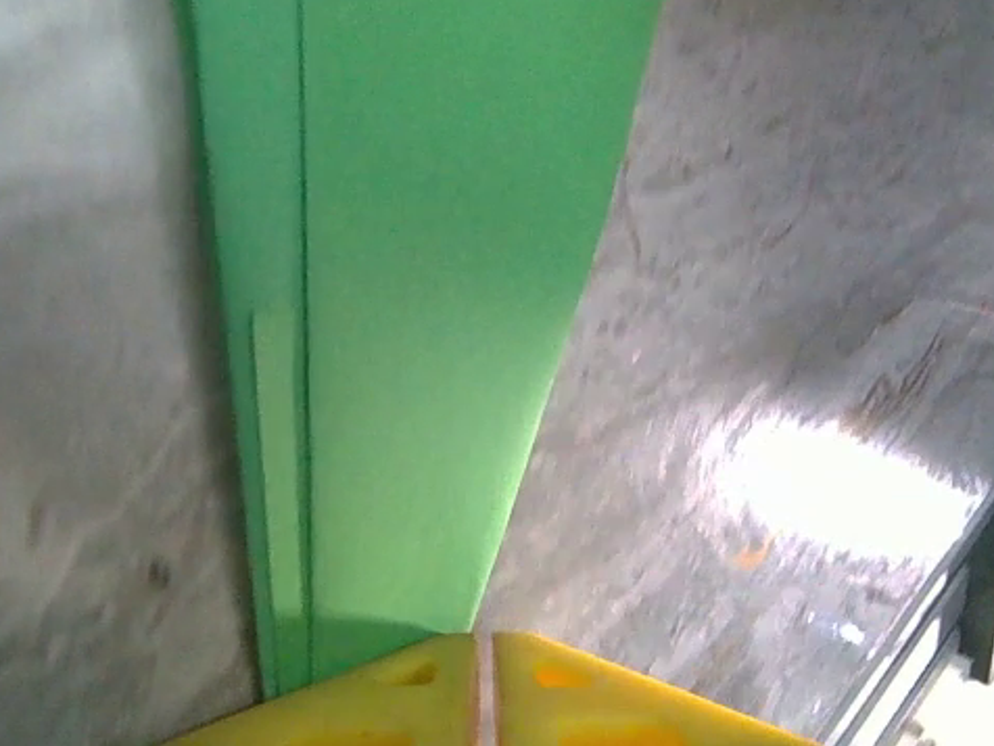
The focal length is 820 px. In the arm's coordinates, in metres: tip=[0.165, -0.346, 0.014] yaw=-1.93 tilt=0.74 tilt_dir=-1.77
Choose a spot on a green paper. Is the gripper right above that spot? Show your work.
Green paper: pixel (414, 245)
Where the gripper would land: (463, 668)
Gap right in the image ≈ -0.007 m
Gap up in the image ≈ 0.051 m
Image right, in the arm's axes = (cos(yaw), sin(yaw)) = (cos(-1.93), sin(-1.93)) = (-0.352, -0.936)
Image up, in the arm's axes = (-sin(yaw), cos(yaw)) = (0.936, -0.352)
Move = gap right × image right + gap up × image up = -0.007 × (-0.352, -0.936) + 0.051 × (0.936, -0.352) = (0.050, -0.011) m
Target = tip + move = (0.165, -0.346) + (0.050, -0.011) = (0.215, -0.357) m
Length of the move = √(0.050² + (-0.011)²) = 0.051 m
Lined up (within 0.02 m)? 0.051 ≥ 0.02, so no
